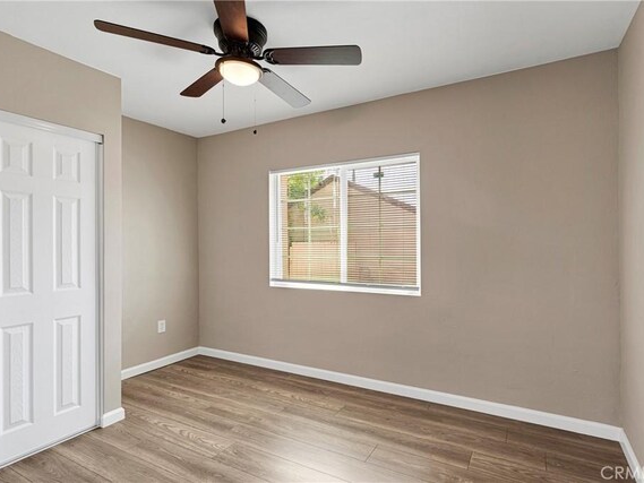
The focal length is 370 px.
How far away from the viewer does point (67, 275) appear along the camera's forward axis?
2503mm

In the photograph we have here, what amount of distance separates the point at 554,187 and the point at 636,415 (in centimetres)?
142

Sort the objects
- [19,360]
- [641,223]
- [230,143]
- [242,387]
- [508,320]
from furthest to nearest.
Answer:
[230,143] → [242,387] → [508,320] → [19,360] → [641,223]

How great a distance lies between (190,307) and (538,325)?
3.47 meters

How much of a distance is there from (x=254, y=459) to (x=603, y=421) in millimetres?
2234

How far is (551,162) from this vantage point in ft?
8.25

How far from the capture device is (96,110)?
2.66 meters

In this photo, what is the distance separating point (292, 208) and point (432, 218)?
1.50m

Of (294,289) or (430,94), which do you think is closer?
(430,94)

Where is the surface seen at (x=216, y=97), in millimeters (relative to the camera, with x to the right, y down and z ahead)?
(-889, -1216, 3171)

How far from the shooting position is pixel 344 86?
295 cm

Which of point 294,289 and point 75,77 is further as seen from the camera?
point 294,289

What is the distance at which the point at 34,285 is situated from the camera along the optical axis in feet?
7.66

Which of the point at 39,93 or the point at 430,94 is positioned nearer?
the point at 39,93

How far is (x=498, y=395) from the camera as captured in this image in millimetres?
2719

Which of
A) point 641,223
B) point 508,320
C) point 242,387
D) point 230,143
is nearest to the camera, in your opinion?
point 641,223

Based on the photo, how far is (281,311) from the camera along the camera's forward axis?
3.79 m

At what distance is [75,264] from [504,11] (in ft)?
9.99

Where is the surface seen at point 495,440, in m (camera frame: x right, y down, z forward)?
(1.12, 1.28, 2.38)

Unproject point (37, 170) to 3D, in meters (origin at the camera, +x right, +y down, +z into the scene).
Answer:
(-1.76, -0.44, 2.35)

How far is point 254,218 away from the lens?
3968 mm

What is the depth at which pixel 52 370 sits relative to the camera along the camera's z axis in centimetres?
242

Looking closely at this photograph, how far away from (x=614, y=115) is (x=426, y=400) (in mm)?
2413
